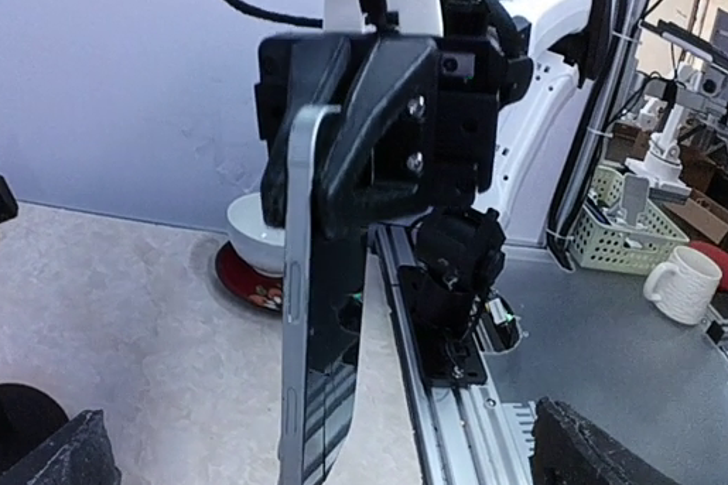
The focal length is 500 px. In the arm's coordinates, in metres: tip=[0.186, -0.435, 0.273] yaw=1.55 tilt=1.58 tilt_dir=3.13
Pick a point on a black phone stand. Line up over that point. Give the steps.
Black phone stand: pixel (6, 419)
Spot straight below the gripper: below the picture
Error right in the picture ≈ -0.204 m
Error up in the picture ≈ 0.134 m
Picture right, in the arm's axes = (cos(yaw), sin(yaw)) = (cos(1.55), sin(1.55)) = (0.021, 1.000)
Picture up, in the arm's axes = (-sin(yaw), cos(yaw)) = (-1.000, 0.021)
Move = error right * picture right + error up * picture up = -0.204 * (0.021, 1.000) + 0.134 * (-1.000, 0.021) = (-0.138, -0.201) m
Goal = tip + move = (0.186, -0.435) + (-0.138, -0.201) = (0.048, -0.636) m
Length of the move = sqrt((-0.138)^2 + (-0.201)^2) = 0.244 m
Lined up before the move (within 0.02 m)? 0.244 >= 0.02, so no
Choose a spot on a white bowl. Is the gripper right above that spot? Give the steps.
White bowl: pixel (256, 242)
Spot straight below the gripper: below the picture
Error right in the picture ≈ -0.038 m
Error up in the picture ≈ 0.382 m
Picture right, in the arm's axes = (cos(yaw), sin(yaw)) = (cos(1.55), sin(1.55)) = (0.021, 1.000)
Picture up, in the arm's axes = (-sin(yaw), cos(yaw)) = (-1.000, 0.021)
Move = error right * picture right + error up * picture up = -0.038 * (0.021, 1.000) + 0.382 * (-1.000, 0.021) = (-0.383, -0.030) m
Goal = tip + move = (0.186, -0.435) + (-0.383, -0.030) = (-0.197, -0.465) m
Length of the move = sqrt((-0.383)^2 + (-0.030)^2) = 0.384 m
Lined up (within 0.02 m)? 0.384 >= 0.02, so no
